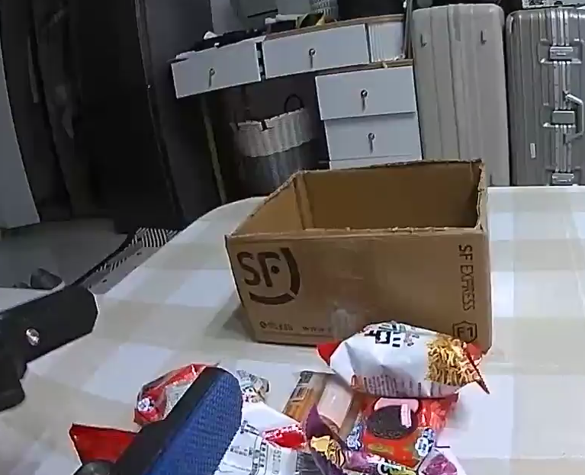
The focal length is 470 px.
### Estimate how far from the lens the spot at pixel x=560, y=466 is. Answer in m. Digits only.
0.234

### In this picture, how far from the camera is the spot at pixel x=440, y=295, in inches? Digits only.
13.7

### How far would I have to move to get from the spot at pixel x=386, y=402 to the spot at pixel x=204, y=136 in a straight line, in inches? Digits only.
88.8

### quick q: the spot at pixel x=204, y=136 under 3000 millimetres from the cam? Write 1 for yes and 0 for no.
1

